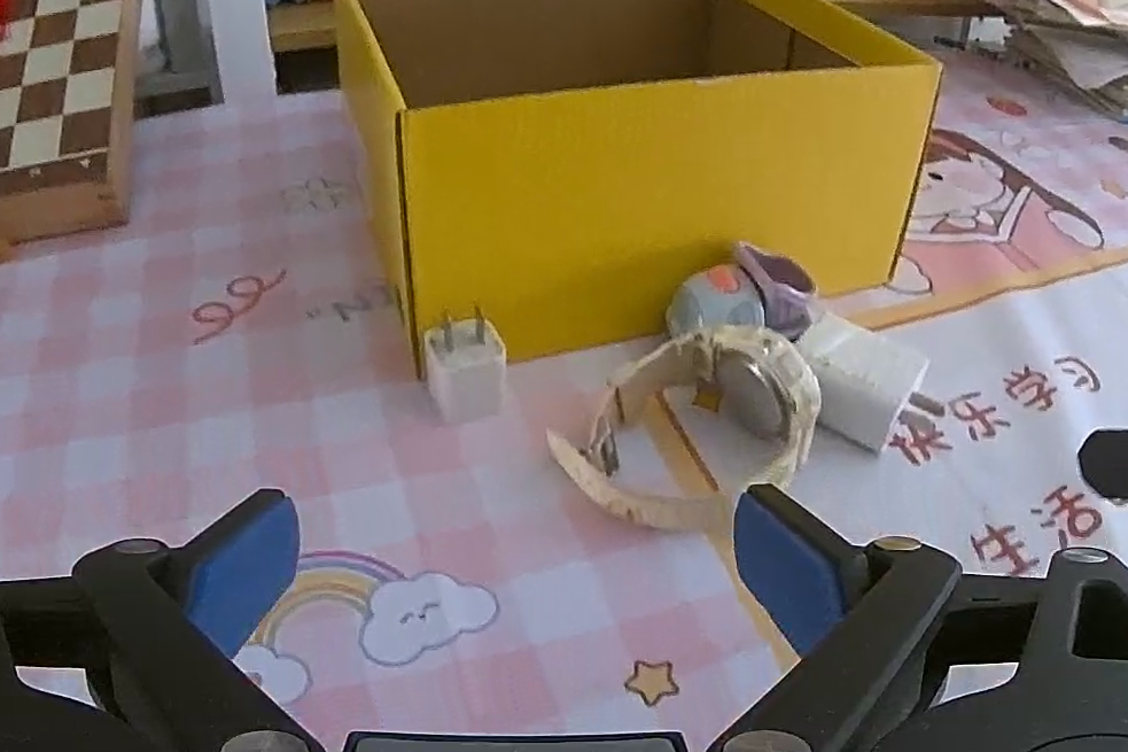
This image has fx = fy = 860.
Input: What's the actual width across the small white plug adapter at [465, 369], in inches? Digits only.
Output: 1.3
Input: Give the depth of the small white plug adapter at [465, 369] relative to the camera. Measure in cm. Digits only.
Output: 31.9
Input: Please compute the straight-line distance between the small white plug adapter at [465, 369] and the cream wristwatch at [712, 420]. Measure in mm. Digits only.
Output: 100
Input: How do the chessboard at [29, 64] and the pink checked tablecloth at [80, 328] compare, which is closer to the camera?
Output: pink checked tablecloth
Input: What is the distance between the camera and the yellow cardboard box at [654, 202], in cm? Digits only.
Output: 33.0
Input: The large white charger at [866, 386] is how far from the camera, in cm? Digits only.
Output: 30.7
